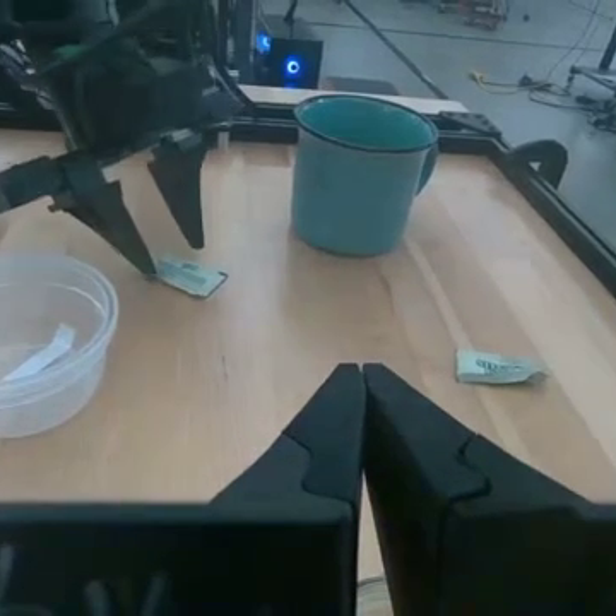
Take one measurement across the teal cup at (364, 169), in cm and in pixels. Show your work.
True size ~ 13.5 cm
Edges: (361, 256), (367, 98)
Apparent size = sqrt((367 - 361)**2 + (256 - 98)**2) = 158 px
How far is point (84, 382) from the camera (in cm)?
28.2
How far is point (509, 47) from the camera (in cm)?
418.6
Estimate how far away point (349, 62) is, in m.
3.451
